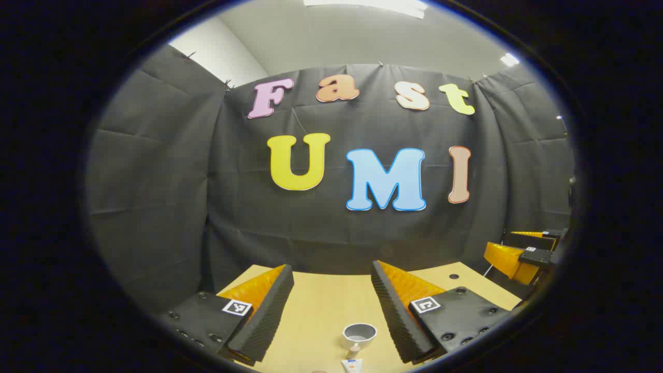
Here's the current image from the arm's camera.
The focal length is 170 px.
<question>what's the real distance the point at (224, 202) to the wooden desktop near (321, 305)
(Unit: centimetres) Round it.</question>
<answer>It's about 88 cm.</answer>
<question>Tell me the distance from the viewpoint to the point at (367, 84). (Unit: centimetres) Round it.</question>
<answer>It's about 83 cm away.</answer>
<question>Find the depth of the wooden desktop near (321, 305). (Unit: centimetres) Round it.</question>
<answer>It's roughly 44 cm from the lens.</answer>
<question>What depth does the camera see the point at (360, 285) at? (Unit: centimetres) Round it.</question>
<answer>It's about 59 cm away.</answer>
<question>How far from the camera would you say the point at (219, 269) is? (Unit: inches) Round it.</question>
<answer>The camera is 34 in from the point at (219, 269).</answer>
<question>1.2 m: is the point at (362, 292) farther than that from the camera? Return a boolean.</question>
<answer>False</answer>
